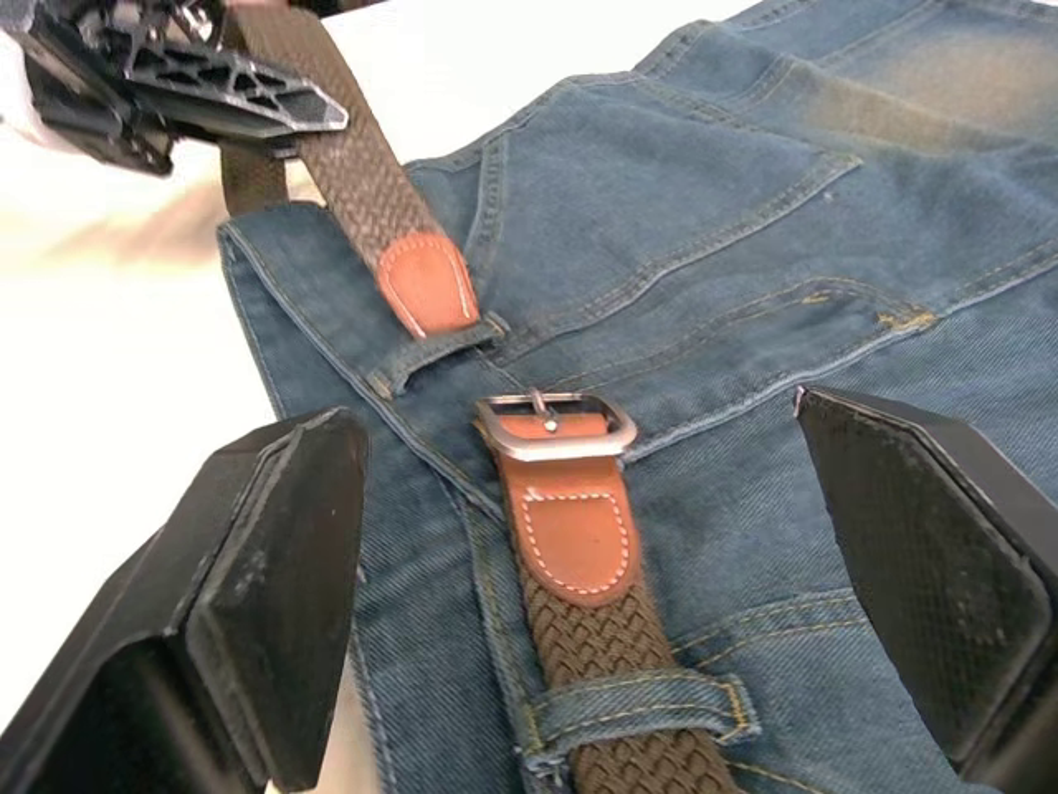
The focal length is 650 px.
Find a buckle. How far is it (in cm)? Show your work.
Pixel: (549, 406)
Opposite edges: (480, 425), (635, 425)
Span in the image = 635 - 480 = 155 px
True span: about 4.3 cm
Depth = focal length * true span / span in the image = 650 * 4.3 / 155 = 18.0 cm
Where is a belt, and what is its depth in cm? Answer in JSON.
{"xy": [556, 445], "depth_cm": 17.0}
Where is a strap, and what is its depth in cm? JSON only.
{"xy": [387, 222], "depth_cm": 21.9}
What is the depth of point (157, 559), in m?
0.06
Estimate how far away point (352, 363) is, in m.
0.21
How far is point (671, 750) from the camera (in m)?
0.12
